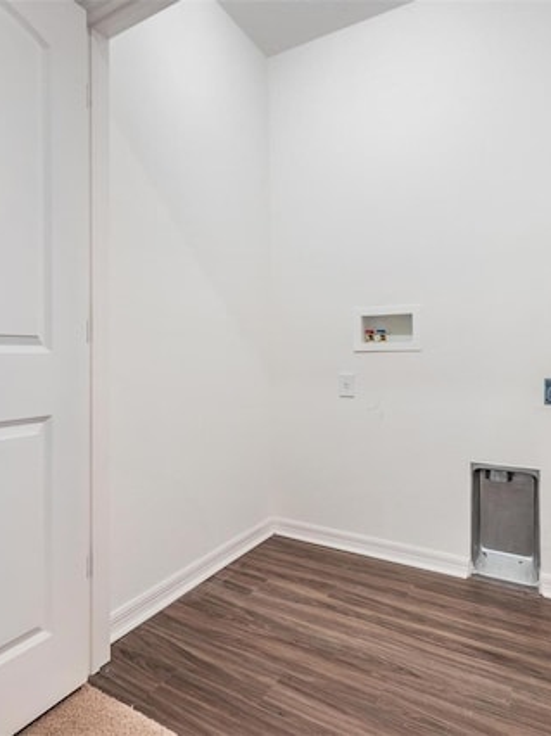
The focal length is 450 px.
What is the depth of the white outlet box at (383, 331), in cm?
222.3
